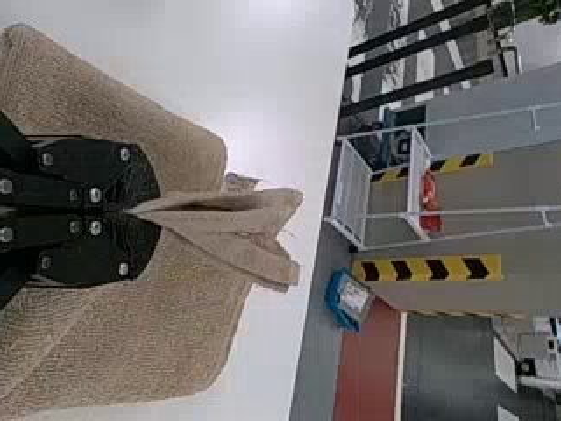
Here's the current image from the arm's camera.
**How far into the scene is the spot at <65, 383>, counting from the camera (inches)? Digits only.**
9.1

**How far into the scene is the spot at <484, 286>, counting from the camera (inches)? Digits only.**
76.1

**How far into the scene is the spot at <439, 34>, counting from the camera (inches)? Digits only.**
78.8

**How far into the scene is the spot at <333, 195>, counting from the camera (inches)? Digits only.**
83.3

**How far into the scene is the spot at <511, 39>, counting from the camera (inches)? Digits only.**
307.9

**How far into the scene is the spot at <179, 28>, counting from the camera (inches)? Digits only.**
14.1

